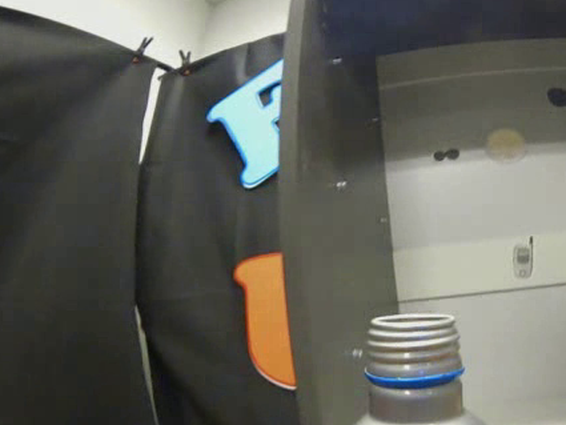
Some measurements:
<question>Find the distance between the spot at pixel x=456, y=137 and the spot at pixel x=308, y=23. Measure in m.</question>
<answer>0.297 m</answer>
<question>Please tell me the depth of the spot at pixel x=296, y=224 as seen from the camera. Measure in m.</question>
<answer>0.277 m</answer>
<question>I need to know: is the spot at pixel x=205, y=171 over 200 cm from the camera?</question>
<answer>No</answer>
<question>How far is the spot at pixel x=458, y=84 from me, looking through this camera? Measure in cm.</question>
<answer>57.2 cm</answer>
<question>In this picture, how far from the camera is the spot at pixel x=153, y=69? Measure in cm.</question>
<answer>109.3 cm</answer>
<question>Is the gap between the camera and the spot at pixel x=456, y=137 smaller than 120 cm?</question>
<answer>Yes</answer>
